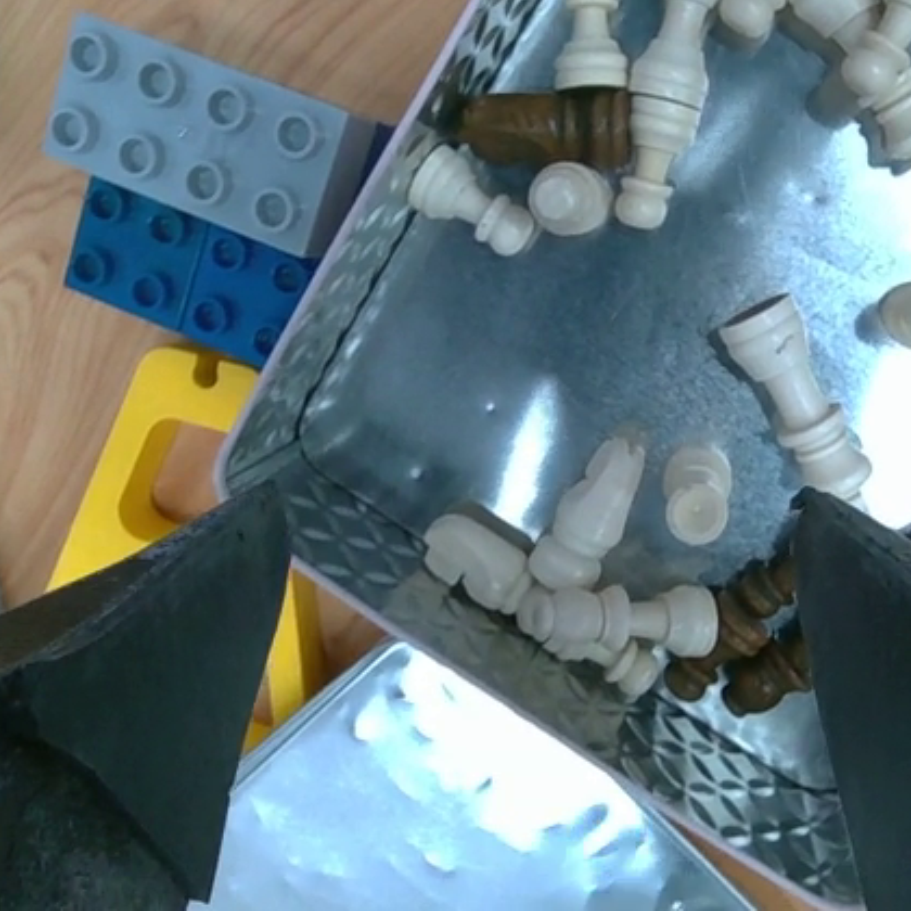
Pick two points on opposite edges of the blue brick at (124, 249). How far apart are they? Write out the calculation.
Real size ≈ 3.1 cm
Endpoints: (78, 231), (192, 277)
Size in the image = √((192 - 78)² + (277 - 231)²) = 123 px
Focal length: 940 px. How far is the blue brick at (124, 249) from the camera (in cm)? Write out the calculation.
Distance from the camera = focal length × real size / size in the image = 940 × 3.1 / 123 = 23.7 cm
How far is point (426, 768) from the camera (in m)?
0.25
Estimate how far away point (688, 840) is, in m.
0.25
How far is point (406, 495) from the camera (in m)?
0.24
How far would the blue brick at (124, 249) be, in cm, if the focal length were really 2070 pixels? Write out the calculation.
Distance from the camera = focal length × real size / size in the image = 2070 × 3.1 / 123 = 52.2 cm
